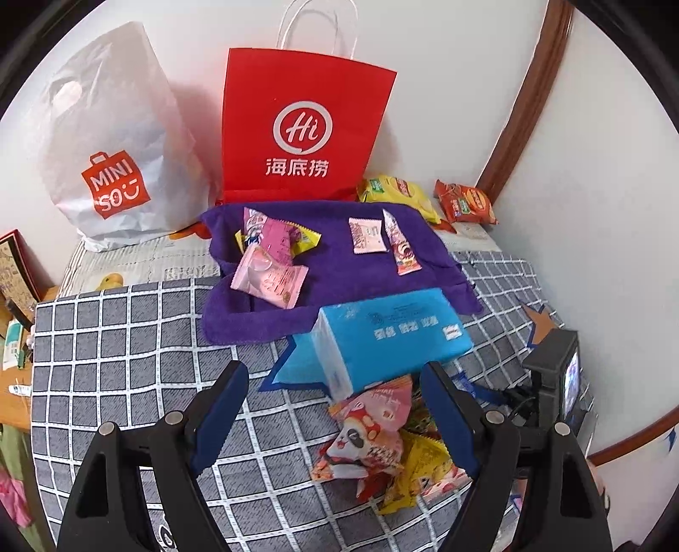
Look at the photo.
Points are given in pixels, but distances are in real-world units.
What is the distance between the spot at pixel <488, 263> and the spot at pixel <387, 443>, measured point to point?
44.8 centimeters

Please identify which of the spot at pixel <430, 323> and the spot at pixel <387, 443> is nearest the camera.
the spot at pixel <387, 443>

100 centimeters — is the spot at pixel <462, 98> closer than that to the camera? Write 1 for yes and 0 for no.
1

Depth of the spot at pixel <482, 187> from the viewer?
64.3 centimeters

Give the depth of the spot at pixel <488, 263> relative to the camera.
46.9 centimeters

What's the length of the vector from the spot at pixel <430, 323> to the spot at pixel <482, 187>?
62.4 centimeters

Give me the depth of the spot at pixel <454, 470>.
19.6 centimeters

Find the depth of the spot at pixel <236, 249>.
32.4 centimeters

